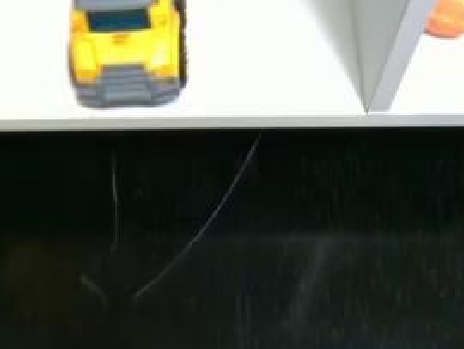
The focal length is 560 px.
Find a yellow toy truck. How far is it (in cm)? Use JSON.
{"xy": [128, 48], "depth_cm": 28.0}
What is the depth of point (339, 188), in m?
0.394
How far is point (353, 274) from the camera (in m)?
0.369
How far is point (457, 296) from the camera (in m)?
0.360
